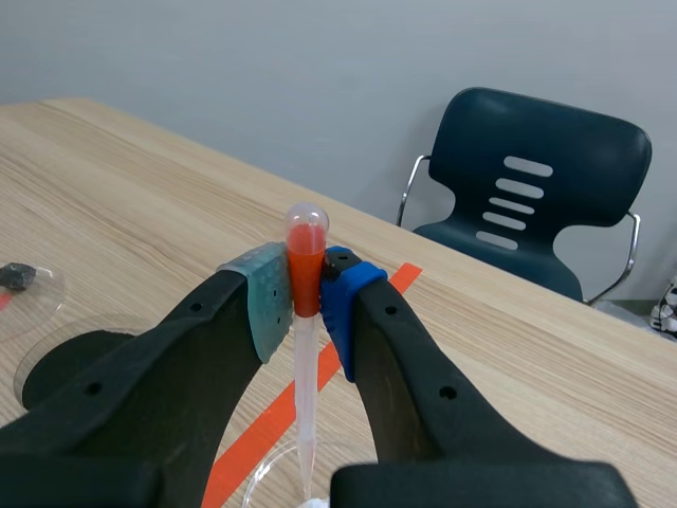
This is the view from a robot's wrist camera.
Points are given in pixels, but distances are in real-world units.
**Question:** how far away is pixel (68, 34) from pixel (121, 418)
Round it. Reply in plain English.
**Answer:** Measured in 3D, the distance from pixel (121, 418) to pixel (68, 34) is 106 centimeters.

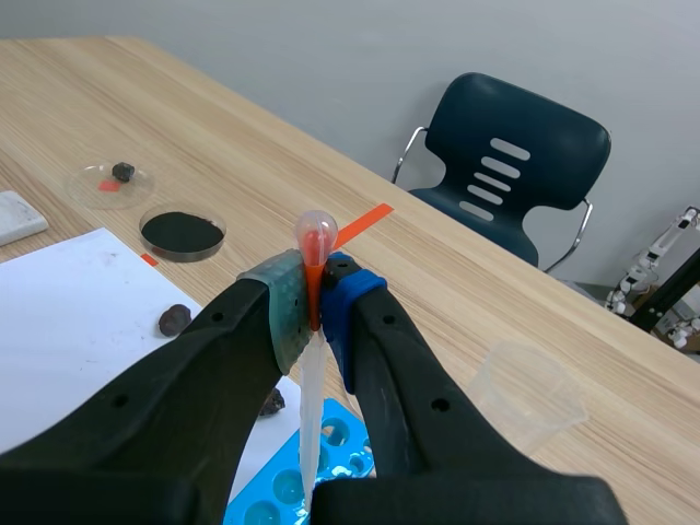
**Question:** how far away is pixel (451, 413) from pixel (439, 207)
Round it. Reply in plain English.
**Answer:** Measured in 3D, the distance from pixel (439, 207) to pixel (451, 413) is 122 centimeters.

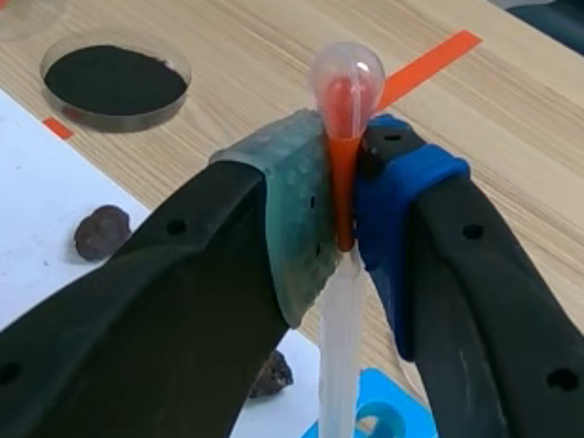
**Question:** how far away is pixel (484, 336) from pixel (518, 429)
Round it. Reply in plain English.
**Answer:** Measured in 3D, the distance from pixel (518, 429) to pixel (484, 336) is 1 centimeter.

